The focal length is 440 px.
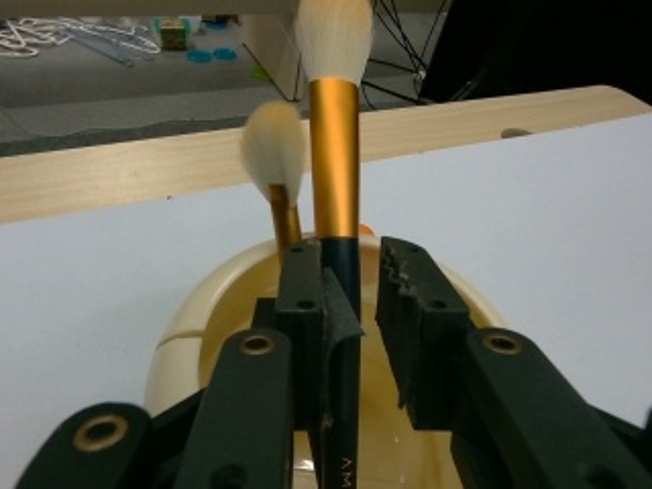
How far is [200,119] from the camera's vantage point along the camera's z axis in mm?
1562

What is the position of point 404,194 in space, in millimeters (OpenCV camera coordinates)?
(57, -36, 322)

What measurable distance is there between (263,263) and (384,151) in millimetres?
294

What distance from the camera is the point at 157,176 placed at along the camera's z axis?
32.8cm

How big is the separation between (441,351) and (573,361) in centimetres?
21.2

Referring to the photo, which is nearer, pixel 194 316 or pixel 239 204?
pixel 194 316

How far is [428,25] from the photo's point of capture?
1.790 m

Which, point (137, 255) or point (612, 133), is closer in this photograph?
point (137, 255)

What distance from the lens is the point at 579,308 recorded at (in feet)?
0.892

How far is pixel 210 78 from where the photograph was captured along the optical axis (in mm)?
1771

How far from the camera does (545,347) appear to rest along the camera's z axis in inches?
9.70

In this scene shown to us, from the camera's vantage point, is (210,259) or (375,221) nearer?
(210,259)

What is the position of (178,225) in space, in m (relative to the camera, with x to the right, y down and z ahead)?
(-0.089, -0.012, 0.265)

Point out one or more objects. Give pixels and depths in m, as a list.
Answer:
- gold-ferruled makeup brush (335,174): 0.104 m

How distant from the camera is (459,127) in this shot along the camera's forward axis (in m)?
0.444

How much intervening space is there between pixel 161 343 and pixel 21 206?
0.243 m

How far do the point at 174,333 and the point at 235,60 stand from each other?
6.619 feet

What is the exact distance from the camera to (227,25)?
216.9cm
